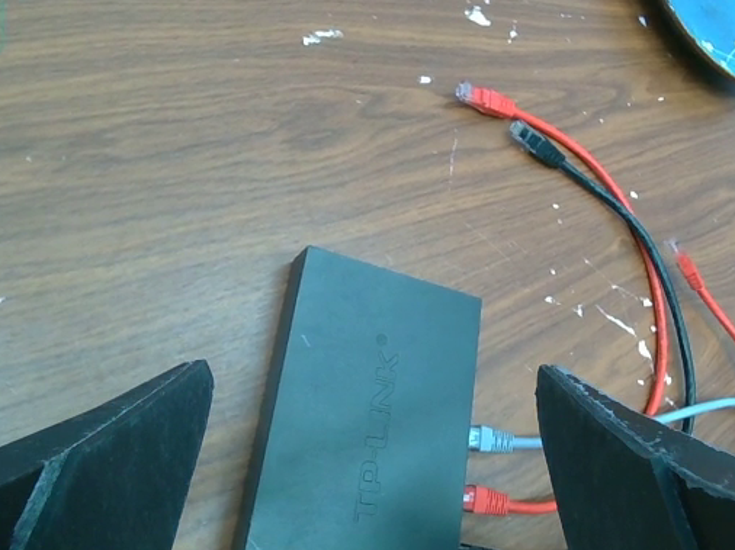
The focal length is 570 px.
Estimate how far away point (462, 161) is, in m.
0.35
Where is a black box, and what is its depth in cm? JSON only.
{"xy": [350, 517], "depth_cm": 24.3}
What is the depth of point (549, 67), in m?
0.42
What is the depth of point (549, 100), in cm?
40.7
